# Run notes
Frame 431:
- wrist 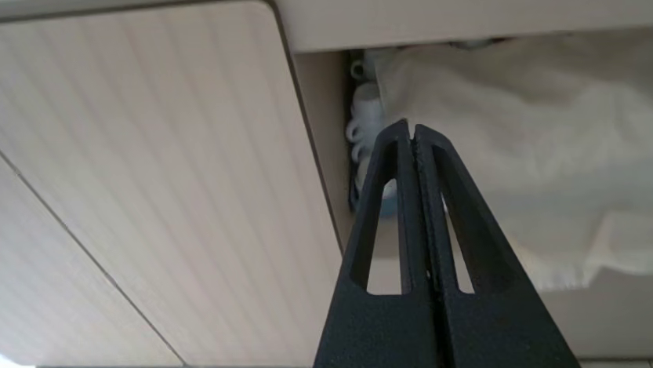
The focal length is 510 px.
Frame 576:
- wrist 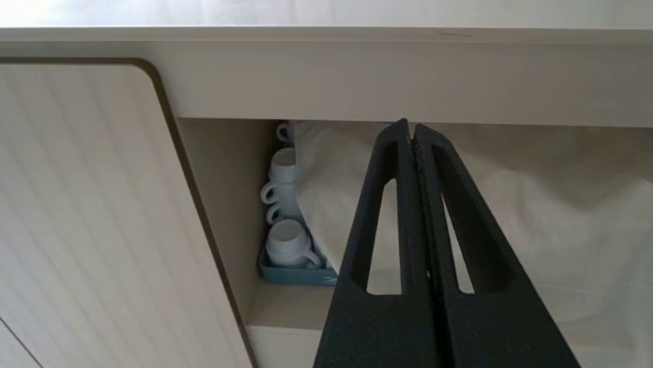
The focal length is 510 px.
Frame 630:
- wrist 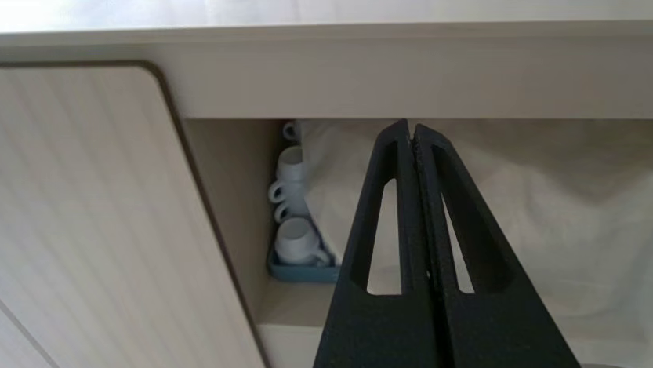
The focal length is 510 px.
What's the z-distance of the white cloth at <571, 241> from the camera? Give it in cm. 70.2 centimetres
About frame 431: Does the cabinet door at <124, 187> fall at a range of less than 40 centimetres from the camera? no
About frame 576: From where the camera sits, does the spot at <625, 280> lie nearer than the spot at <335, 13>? no
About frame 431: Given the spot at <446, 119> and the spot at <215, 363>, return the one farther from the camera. the spot at <215, 363>
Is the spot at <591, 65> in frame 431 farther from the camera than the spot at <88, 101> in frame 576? yes
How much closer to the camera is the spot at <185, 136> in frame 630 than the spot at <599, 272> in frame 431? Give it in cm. 19.8 centimetres
